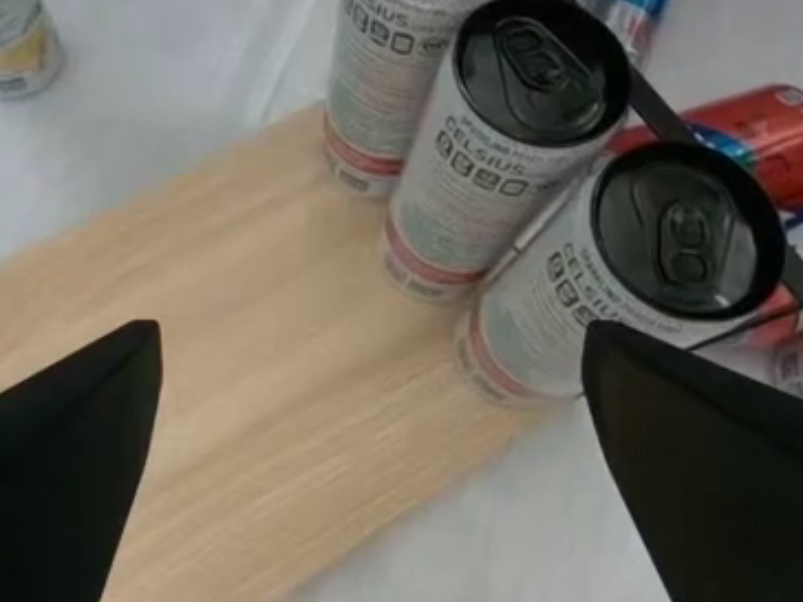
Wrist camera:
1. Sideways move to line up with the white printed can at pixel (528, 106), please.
Right by 5.6 cm.
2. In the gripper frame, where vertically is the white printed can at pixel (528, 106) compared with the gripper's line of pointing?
Up by 1.7 cm.
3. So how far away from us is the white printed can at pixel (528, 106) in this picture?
Approximately 20.8 cm.
